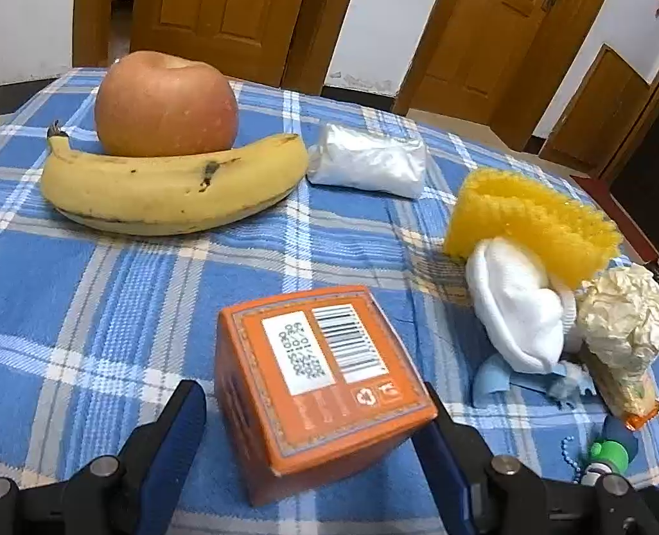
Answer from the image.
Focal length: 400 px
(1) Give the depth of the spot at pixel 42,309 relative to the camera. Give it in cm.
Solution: Depth: 12.4 cm.
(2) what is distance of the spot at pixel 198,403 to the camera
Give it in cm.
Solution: Its depth is about 10.7 cm.
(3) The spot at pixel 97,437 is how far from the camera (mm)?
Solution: Roughly 103 mm.
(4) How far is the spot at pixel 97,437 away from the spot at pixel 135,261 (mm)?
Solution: It comes to 77 mm.
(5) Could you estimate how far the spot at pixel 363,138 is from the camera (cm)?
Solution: The spot at pixel 363,138 sits about 21.7 cm away.
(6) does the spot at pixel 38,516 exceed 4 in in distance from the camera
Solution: No.
